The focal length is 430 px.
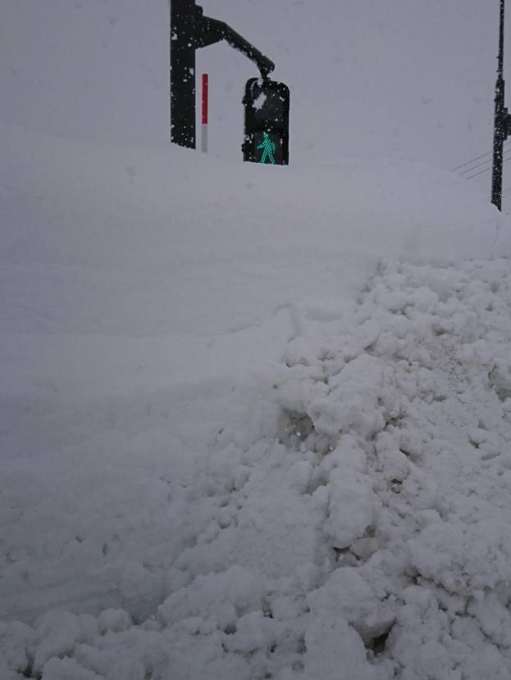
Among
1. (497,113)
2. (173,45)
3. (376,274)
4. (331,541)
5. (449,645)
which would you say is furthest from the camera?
(497,113)

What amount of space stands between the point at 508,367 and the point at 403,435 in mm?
991

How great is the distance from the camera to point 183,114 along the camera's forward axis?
17.0 ft

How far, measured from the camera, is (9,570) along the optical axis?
1726mm

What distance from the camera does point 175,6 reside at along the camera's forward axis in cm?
506

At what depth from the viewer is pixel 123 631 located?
160 centimetres

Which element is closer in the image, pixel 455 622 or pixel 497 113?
pixel 455 622

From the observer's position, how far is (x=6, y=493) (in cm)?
186

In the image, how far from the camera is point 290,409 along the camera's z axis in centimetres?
240

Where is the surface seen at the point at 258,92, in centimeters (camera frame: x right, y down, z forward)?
(5, -288, 522)

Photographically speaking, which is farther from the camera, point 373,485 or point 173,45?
point 173,45

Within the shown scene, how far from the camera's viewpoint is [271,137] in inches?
210

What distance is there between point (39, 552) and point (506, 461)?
2.34 metres

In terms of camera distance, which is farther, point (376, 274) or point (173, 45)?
point (173, 45)

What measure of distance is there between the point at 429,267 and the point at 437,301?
420 millimetres

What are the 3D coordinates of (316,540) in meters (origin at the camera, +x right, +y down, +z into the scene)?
(0.27, 0.88, 1.85)

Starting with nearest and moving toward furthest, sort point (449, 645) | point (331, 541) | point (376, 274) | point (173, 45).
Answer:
point (449, 645) < point (331, 541) < point (376, 274) < point (173, 45)

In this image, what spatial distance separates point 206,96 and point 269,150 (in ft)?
3.34

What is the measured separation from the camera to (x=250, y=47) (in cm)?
572

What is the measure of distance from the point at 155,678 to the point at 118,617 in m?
0.26

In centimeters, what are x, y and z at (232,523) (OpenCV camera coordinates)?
(-10, 85, 196)

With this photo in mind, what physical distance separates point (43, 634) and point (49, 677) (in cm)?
21

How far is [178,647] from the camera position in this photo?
1.53 metres
